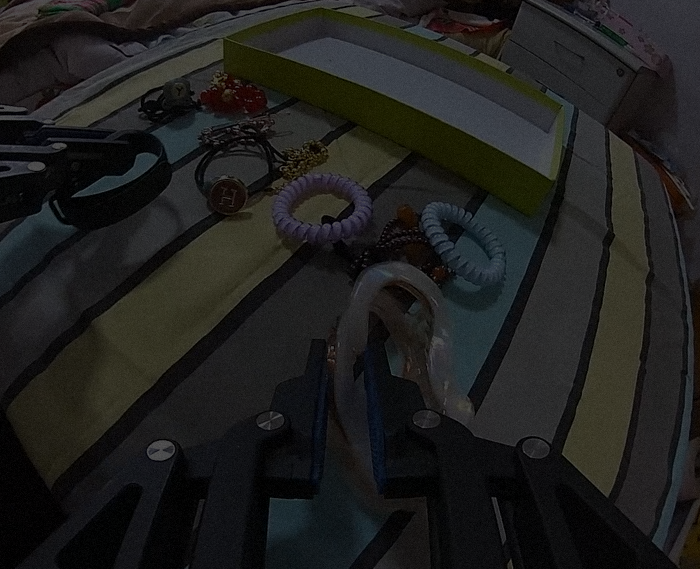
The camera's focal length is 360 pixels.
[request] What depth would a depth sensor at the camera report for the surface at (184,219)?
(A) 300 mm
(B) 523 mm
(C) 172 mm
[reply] (C) 172 mm
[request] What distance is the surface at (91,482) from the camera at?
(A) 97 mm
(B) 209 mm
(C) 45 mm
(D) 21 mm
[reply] (A) 97 mm
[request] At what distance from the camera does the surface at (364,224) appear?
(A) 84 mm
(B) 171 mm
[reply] (B) 171 mm
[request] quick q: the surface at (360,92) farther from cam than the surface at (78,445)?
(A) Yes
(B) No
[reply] (A) Yes
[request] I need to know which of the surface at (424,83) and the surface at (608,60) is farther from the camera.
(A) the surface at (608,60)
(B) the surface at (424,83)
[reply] (A) the surface at (608,60)
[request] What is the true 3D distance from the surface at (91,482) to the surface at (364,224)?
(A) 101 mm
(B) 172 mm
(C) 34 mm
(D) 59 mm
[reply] (B) 172 mm
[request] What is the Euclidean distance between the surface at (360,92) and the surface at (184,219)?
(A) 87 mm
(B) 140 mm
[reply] (B) 140 mm
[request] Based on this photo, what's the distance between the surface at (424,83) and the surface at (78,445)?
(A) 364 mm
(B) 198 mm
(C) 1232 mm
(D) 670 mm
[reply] (A) 364 mm
